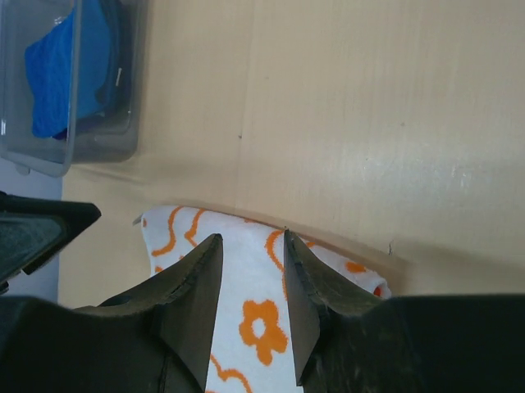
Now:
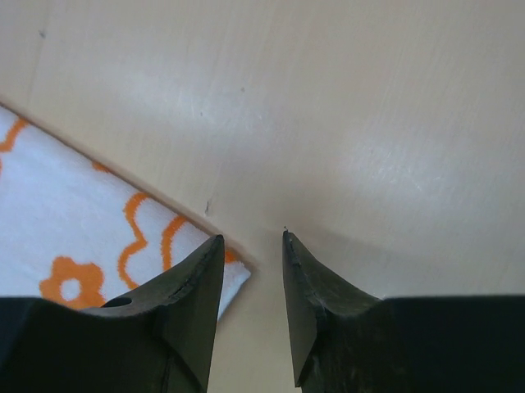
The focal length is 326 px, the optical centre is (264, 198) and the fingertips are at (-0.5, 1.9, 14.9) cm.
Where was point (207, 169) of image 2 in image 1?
[382, 210]
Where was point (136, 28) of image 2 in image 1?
[301, 106]
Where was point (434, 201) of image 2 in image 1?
out of view
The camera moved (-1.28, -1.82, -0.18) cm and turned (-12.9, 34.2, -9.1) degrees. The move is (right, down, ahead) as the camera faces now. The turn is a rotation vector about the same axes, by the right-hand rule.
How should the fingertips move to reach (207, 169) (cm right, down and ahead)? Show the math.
In image 1: (382, 210)
Lens distortion: small
With the camera's turn undone = (382, 210) rotated by (12.9, -34.2, 9.1) degrees = (184, 137)
Parallax in y = 137 − 169 = -32 px
Pixels from centre = 137 − 198 = -61 px
Depth = (focal length × move down − pixels from centre × move ahead) ÷ parallax = (326 × (-1.82) − (-61) × (-0.18)) ÷ (-32) = (-593.32 − 10.98) ÷ (-32) = -604.3 ÷ (-32) = 18.9 cm
Right of the camera = (x − centre x) × depth ÷ focal length = (207 − 264) × 18.9 ÷ 326 = -3.3 cm
Down from the camera = (y − centre y) × depth ÷ focal length = (169 − 198) × 18.9 ÷ 326 = -1.7 cm
Offset = (right, down, depth) − fingertips = (-3.3, -1.7, 18.9) − (-0.5, 1.9, 14.9) = (-2.8, -3.6, 4.0) cm
Between the fingers? no
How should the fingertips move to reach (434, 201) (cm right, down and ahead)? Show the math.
In image 1: out of view, so can't triangulate
Estimated depth ≈ 17.3 cm
Right of the camera = (x − centre x) × depth ÷ focal length = (434 − 264) × 17.3 ÷ 326 = 9.0 cm
Down from the camera = (y − centre y) × depth ÷ focal length = (201 − 198) × 17.3 ÷ 326 = 0.2 cm
Offset = (right, down, depth) − fingertips = (9.0, 0.2, 17.3) − (-0.5, 1.9, 14.9) = (9.5, -1.7, 2.4) cm
Between the fingers? no
